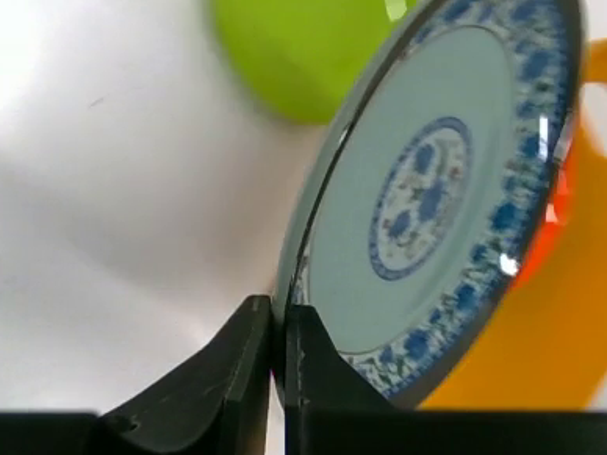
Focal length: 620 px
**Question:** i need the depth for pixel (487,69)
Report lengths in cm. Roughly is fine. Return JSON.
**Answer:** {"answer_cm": 18}

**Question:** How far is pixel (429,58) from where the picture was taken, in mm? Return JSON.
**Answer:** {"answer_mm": 166}

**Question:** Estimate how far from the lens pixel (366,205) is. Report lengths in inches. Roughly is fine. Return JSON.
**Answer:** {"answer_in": 7}

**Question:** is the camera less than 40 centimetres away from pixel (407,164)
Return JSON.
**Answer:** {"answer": true}

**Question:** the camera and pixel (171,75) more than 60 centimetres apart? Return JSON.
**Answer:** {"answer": false}

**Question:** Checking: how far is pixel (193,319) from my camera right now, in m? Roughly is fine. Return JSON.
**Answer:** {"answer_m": 0.37}

